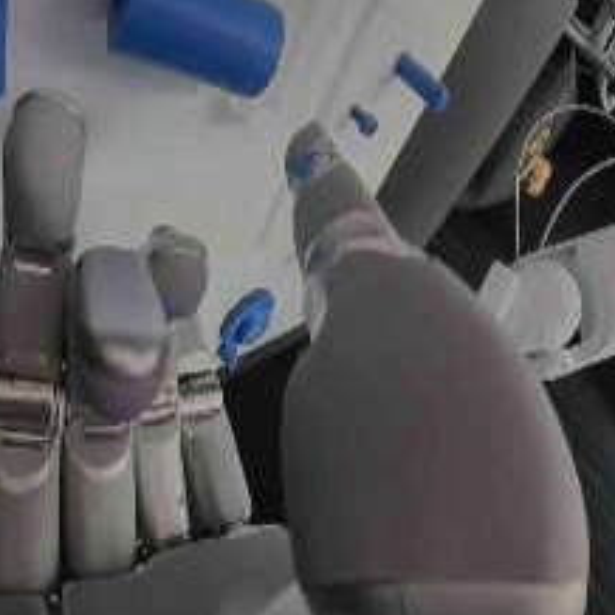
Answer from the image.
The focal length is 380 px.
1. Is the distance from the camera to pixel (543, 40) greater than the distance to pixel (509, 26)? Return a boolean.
true
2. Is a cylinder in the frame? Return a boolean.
true
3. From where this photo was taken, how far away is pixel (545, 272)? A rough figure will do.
37 centimeters
